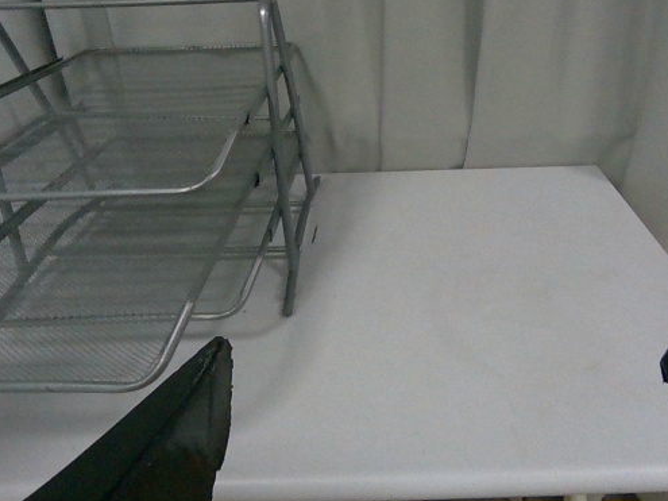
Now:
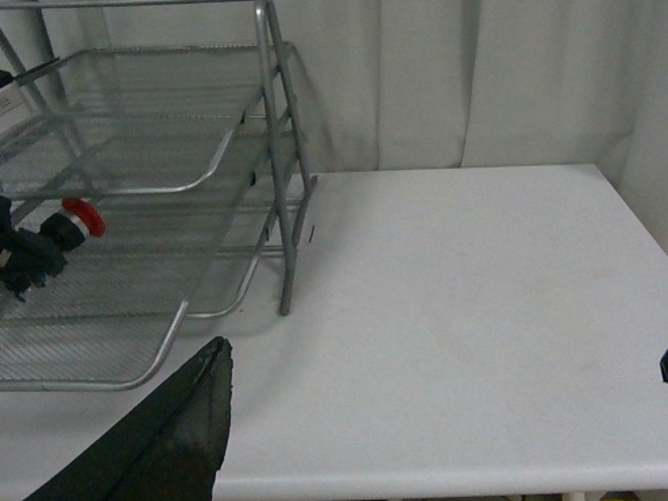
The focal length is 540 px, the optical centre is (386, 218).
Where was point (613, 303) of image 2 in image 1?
[615, 305]
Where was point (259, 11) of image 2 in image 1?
[263, 12]
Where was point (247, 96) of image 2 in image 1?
[251, 97]
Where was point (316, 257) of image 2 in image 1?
[318, 258]
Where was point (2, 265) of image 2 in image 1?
moved
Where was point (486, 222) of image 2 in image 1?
[488, 223]
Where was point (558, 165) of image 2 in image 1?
[560, 166]
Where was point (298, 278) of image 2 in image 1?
[301, 279]
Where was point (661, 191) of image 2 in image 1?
[664, 192]
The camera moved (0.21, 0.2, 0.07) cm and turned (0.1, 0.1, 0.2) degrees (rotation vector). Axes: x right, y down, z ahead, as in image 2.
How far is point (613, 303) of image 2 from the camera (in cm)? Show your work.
Same point in image 1: (615, 305)
Lens distortion: small
Corrected for the turn = (615, 305) rotated by (-0.1, -0.1, -0.2) degrees = (614, 305)
Parallax in y = 305 - 303 = 2 px, too small to triangulate
Estimated depth: about 50.8 cm
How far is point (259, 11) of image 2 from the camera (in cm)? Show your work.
Same point in image 1: (263, 12)
Lens distortion: small
Corrected for the turn = (263, 12) rotated by (-0.1, -0.1, -0.2) degrees = (261, 13)
Parallax in x = 261 - 259 = 2 px, too small to triangulate
Estimated depth: about 44.9 cm
